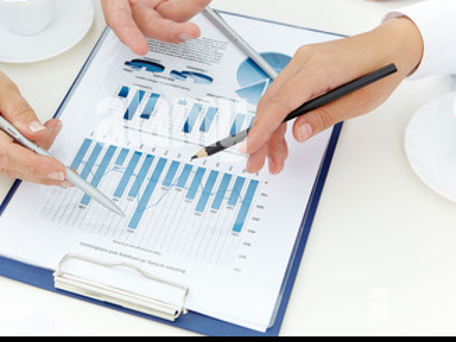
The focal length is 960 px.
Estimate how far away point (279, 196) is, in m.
0.75
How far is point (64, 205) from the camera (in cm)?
75.0
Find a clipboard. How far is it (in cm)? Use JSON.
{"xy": [137, 298], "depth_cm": 69.0}
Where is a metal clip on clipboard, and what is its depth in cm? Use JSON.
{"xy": [119, 292], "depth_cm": 69.2}
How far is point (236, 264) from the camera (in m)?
0.71
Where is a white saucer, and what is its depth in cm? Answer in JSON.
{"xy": [20, 45], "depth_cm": 86.0}
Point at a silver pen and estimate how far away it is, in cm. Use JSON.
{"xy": [45, 152], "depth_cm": 74.1}
